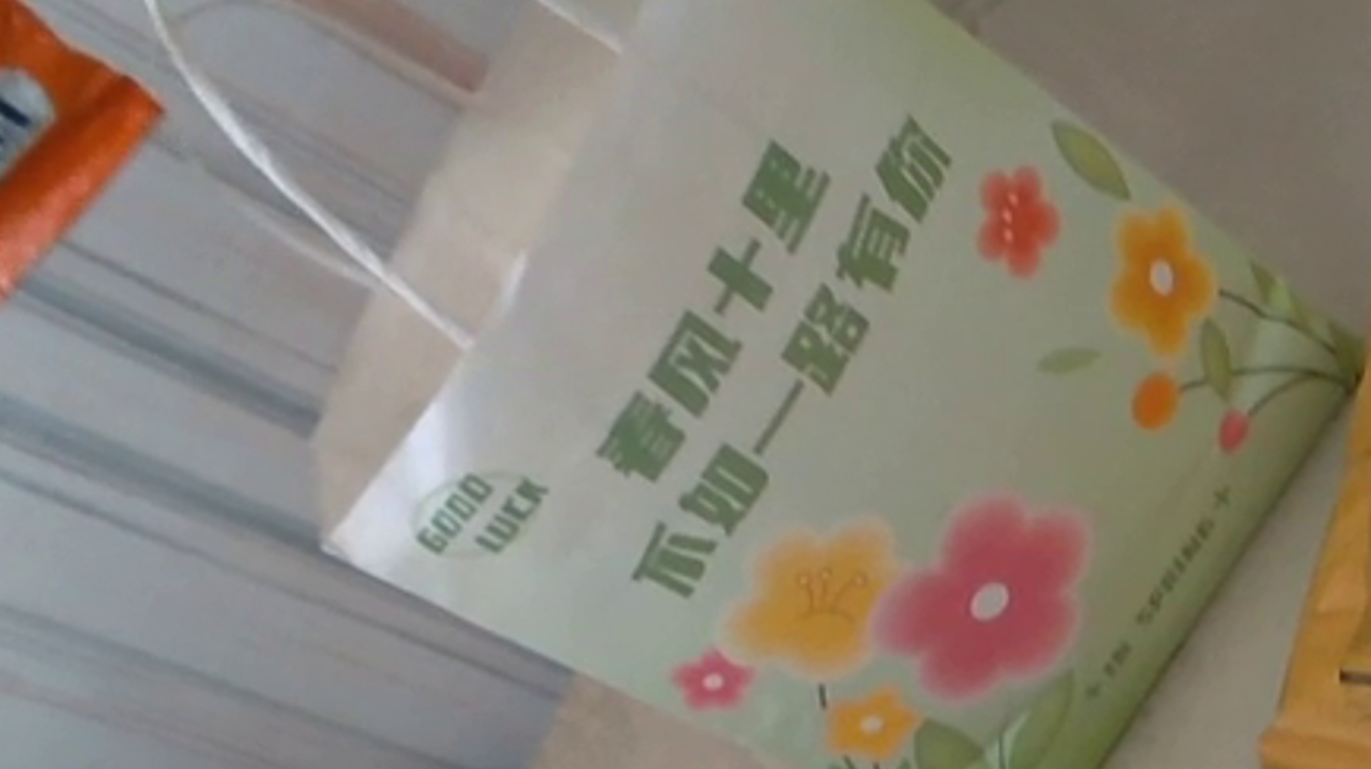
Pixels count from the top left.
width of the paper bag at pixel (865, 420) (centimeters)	19
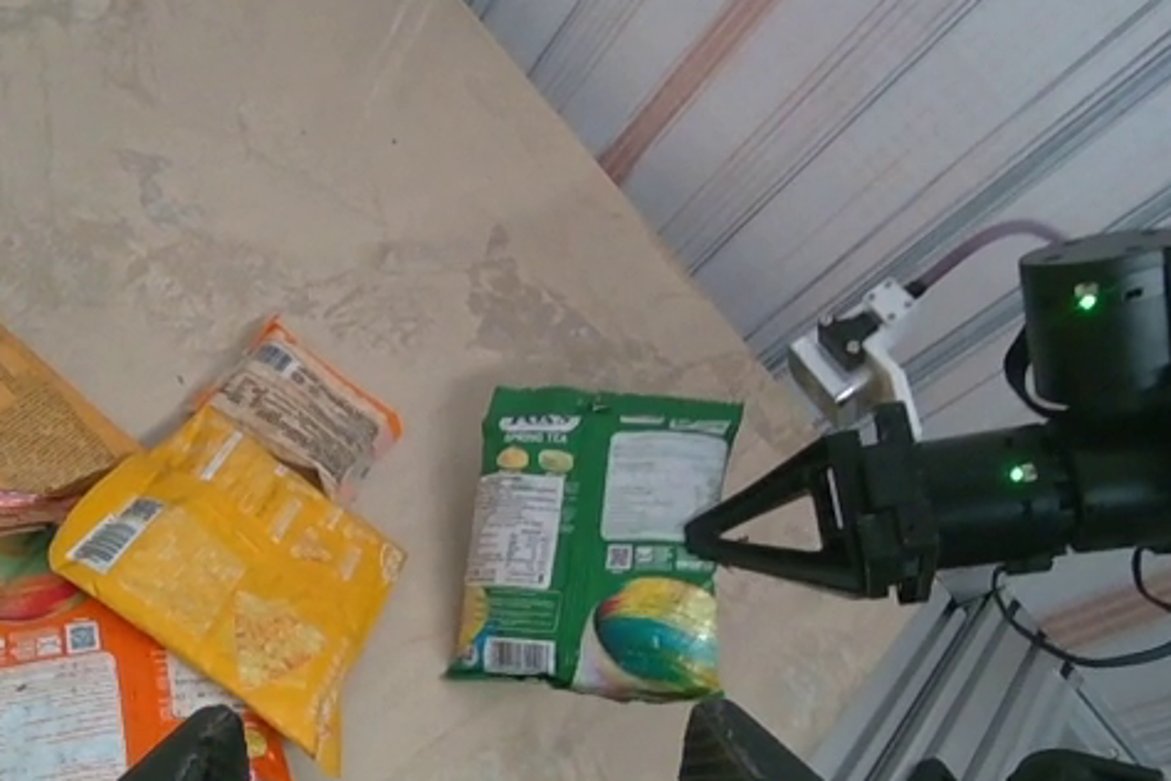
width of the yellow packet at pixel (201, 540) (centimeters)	13
